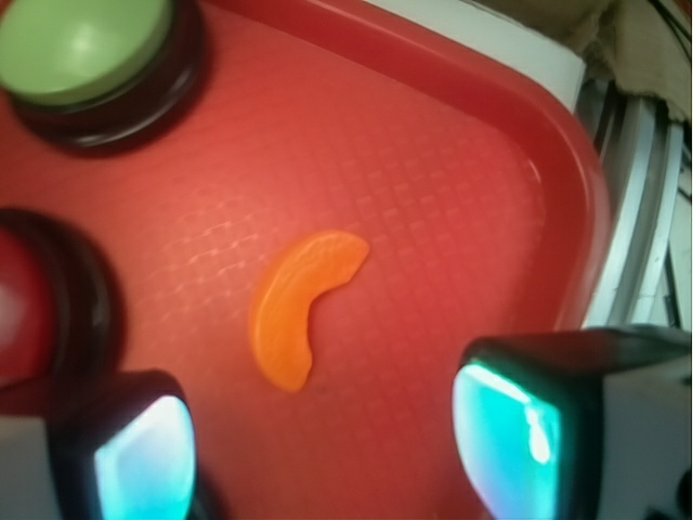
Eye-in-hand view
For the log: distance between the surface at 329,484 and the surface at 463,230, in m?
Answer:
about 0.113 metres
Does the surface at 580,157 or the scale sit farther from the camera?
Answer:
I can't spot any scale.
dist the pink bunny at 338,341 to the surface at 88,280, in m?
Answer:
I don't see a pink bunny.
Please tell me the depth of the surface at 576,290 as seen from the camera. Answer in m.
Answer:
about 0.130 metres
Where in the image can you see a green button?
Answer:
82,48
